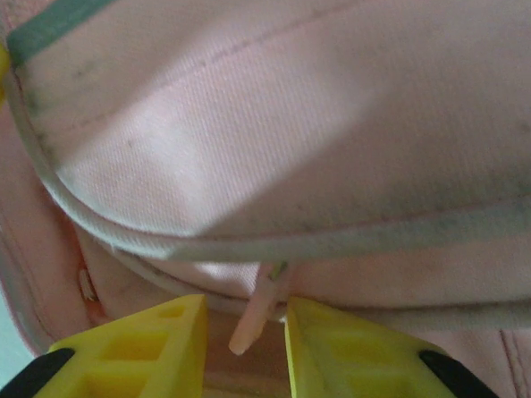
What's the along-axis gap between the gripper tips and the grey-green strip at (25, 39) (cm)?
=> 1.7 cm
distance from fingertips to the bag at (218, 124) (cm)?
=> 5.2 cm
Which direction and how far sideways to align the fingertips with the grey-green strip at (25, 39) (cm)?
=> left 5.2 cm
